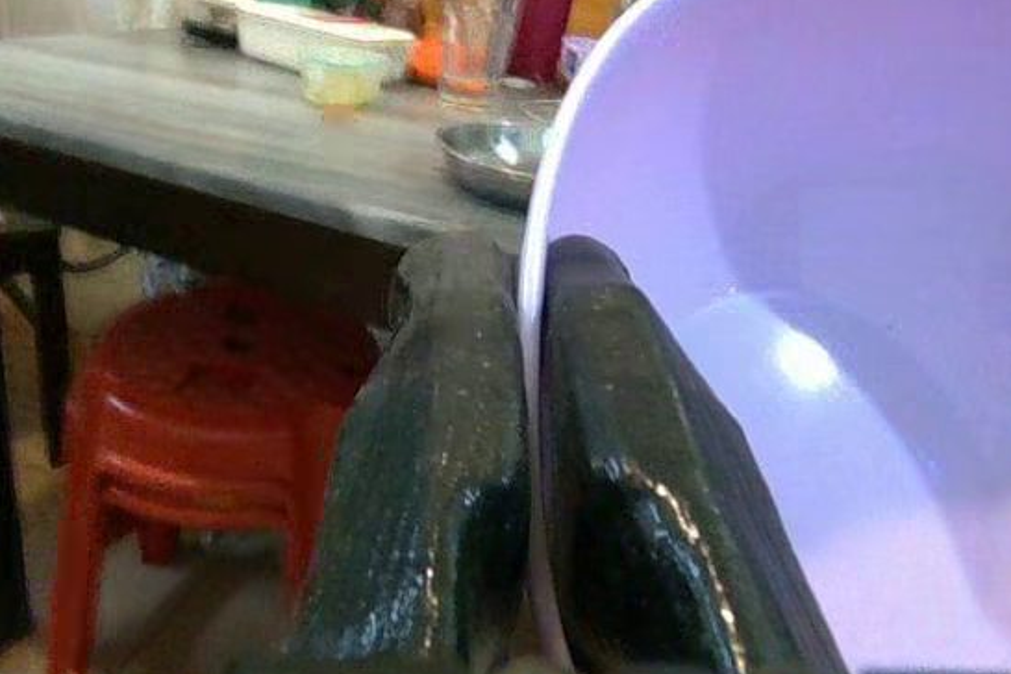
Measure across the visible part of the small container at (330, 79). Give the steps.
True span ≈ 7.9 cm
Edge pixels: (302, 79), (382, 79)
Apparent span = 382 - 302 = 80 px
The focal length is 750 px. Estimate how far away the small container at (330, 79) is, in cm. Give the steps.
Depth = focal length * true span / apparent span = 750 * 7.9 / 80 = 74.1 cm
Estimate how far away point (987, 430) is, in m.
0.13
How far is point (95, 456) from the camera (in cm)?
69.9
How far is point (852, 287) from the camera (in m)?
0.14
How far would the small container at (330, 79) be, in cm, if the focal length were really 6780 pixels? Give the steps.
Depth = focal length * true span / apparent span = 6780 * 7.9 / 80 = 669.5 cm
